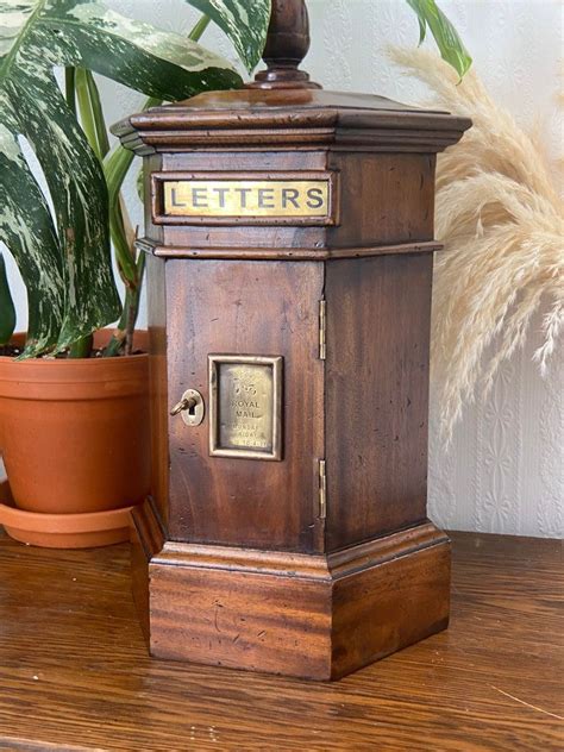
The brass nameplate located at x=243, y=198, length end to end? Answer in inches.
5 inches.
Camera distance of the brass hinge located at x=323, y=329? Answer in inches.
41 inches.
